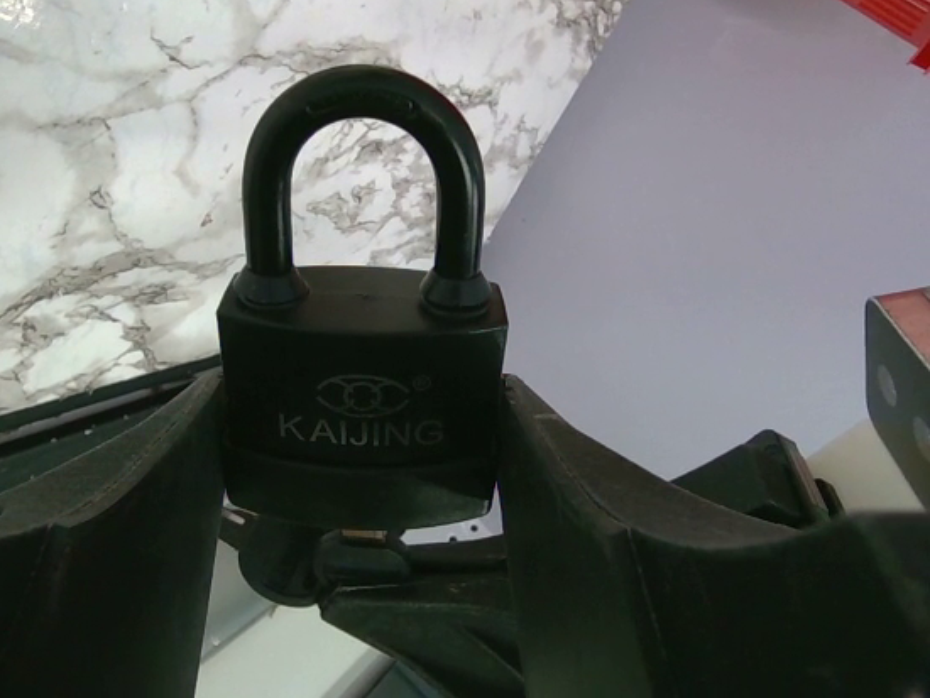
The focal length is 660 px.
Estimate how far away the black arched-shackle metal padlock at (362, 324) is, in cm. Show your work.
Real size ~ 8.5 cm
Edges: (362, 66), (362, 528)
Size in the image = 528 - 66 = 462 px
Depth = focal length * real size / size in the image = 660 * 8.5 / 462 = 12.1 cm
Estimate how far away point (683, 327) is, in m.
0.67
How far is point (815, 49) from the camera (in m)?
0.57
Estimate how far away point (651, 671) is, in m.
0.06
